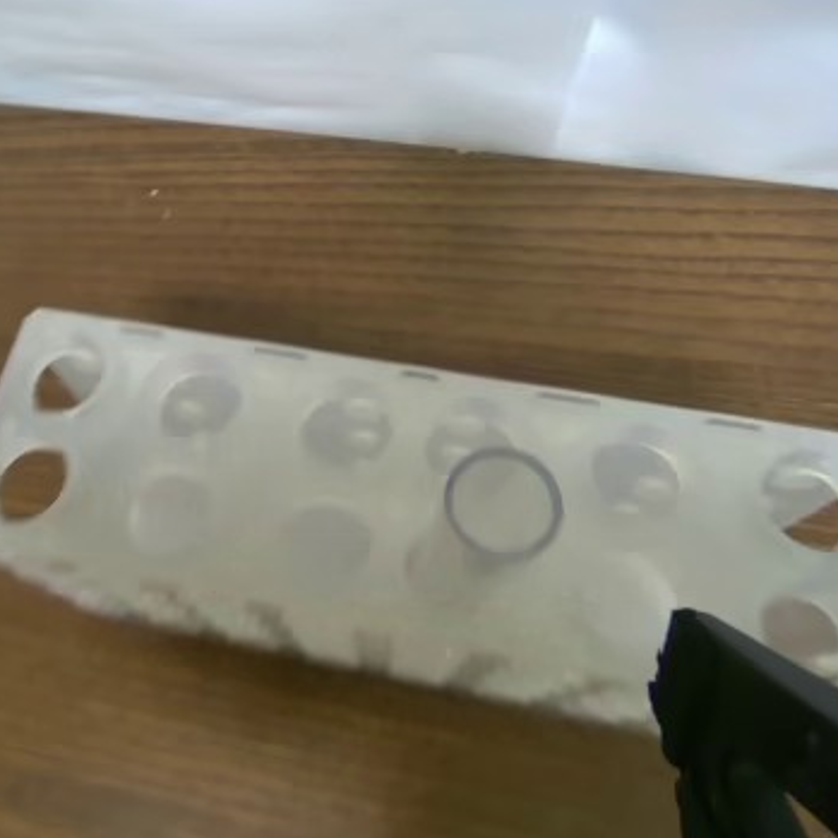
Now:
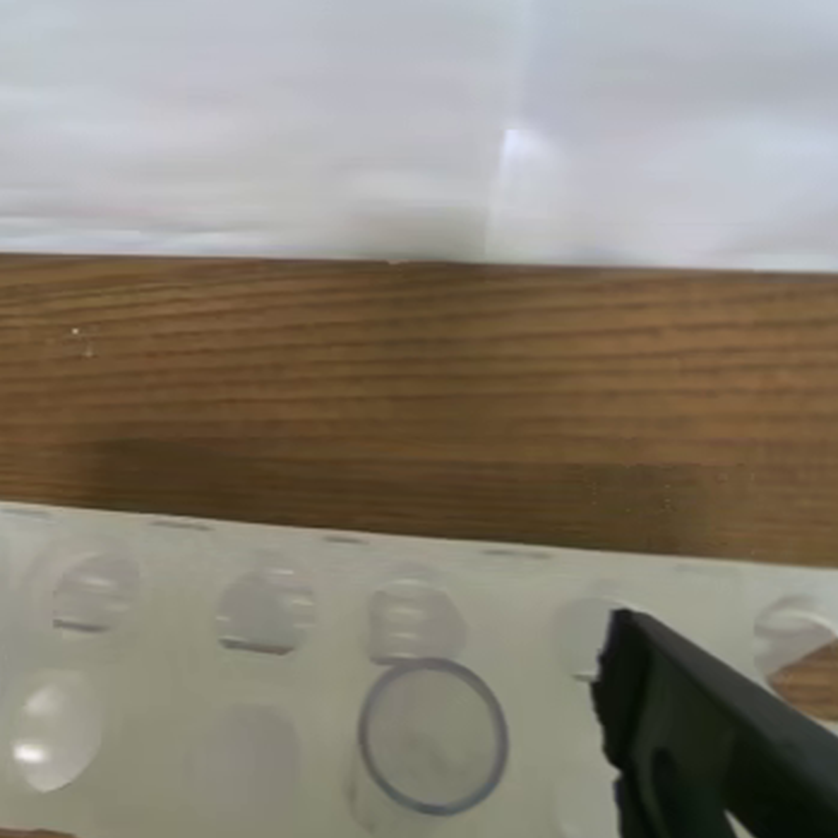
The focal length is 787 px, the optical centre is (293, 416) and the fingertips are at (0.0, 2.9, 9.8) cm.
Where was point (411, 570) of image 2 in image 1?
[475, 406]
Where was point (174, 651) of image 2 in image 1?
[266, 460]
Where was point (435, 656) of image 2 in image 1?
[508, 450]
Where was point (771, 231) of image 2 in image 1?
[828, 150]
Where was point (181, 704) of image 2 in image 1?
[271, 500]
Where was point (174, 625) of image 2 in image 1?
[267, 438]
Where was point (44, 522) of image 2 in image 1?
[158, 341]
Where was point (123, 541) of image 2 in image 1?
[228, 363]
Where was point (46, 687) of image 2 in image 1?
[158, 478]
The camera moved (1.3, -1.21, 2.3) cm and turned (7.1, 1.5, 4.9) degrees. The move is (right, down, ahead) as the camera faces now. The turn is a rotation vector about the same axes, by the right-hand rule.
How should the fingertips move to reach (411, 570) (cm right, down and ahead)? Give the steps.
Match in image 1: (475, 406)
Lens distortion: small
Without the rotation = (475, 406) rotated by (-7.1, -1.5, -4.9) degrees = (457, 489)
Shift in y = 489 − 570 = -81 px
Pixels from centre = 489 − 416 = 73 px
Depth = (focal length × move down − pixels from centre × move ahead) / shift = (787 × (-1.21) − 73 × 2.3) / (-81) = (-952.27 − 167.9) / (-81) = -1120.17 / (-81) = 13.8 cm
Right of the camera = (x − centre x) × depth / focal length = (411 − 293) × 13.8 / 787 = 2.1 cm
Down from the camera = (y − centre y) × depth / focal length = (570 − 416) × 13.8 / 787 = 2.7 cm
Offset = (right, down, depth) − fingertips = (2.1, 2.7, 13.8) − (0.0, 2.9, 9.8) = (2.1, -0.2, 4.0) cm
Between the fingers? no
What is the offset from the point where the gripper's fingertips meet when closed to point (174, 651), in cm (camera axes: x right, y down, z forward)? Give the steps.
Match in image 1: (266, 460)
Lens distortion: small
Without the rotation = (266, 460) rotated by (-7.1, -1.5, -4.9) degrees = (253, 562)
Shift in y = 562 − 651 = -89 px
Pixels from centre = 562 − 416 = 146 px
Depth = (focal length × move down − pixels from centre × move ahead) / shift = (787 × (-1.21) − 146 × 2.3) / (-89) = (-952.27 − 335.8) / (-89) = -1288.07 / (-89) = 14.5 cm
Right of the camera = (x − centre x) × depth / focal length = (174 − 293) × 14.5 / 787 = -2.2 cm
Down from the camera = (y − centre y) × depth / focal length = (651 − 416) × 14.5 / 787 = 4.3 cm
Offset = (right, down, depth) − fingertips = (-2.2, 4.3, 14.5) − (0.0, 2.9, 9.8) = (-2.2, 1.4, 4.7) cm
Between the fingers? no
